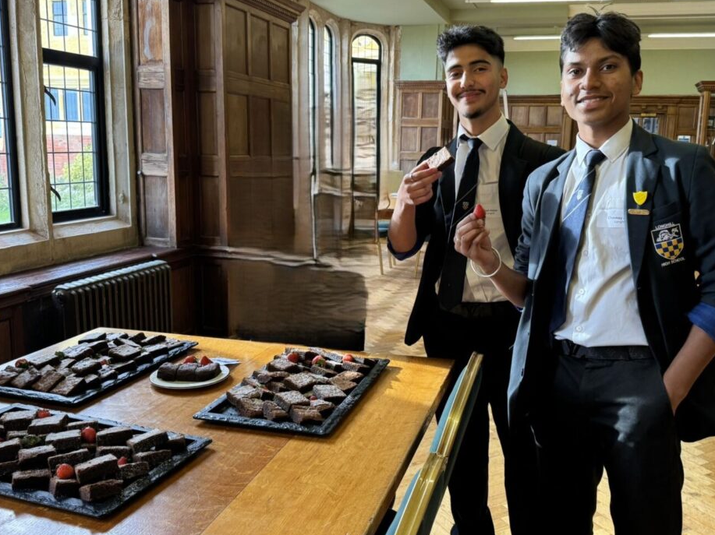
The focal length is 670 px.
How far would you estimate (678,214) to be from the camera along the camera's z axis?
5.05 feet

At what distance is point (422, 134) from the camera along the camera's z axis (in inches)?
500

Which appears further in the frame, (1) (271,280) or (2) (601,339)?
(1) (271,280)

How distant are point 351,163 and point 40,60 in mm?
2003

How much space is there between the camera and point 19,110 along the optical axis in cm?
410

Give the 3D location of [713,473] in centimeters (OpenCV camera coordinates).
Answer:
(178, 103, 333)

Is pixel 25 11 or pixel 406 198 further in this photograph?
pixel 25 11

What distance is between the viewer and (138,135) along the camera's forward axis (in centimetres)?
499

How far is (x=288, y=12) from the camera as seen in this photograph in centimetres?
592

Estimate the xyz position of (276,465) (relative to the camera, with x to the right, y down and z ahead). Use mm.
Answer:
(-182, 446, 1515)

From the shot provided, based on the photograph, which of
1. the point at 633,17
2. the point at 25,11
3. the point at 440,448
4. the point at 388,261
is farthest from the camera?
the point at 633,17

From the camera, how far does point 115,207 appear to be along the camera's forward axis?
16.5ft

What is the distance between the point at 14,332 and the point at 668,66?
14064mm

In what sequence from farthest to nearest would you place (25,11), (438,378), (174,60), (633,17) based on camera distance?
(633,17) → (174,60) → (25,11) → (438,378)

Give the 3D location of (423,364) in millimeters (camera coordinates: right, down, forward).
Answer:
(219, 319, 2218)

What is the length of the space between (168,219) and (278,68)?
1796mm

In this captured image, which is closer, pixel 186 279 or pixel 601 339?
pixel 601 339

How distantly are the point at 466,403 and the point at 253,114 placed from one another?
447cm

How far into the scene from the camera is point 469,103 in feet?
7.05

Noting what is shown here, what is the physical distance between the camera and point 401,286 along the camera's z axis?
8351 millimetres

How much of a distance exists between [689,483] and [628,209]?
2.24 metres

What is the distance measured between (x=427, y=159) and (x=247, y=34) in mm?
3592

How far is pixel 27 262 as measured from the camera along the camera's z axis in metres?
4.09
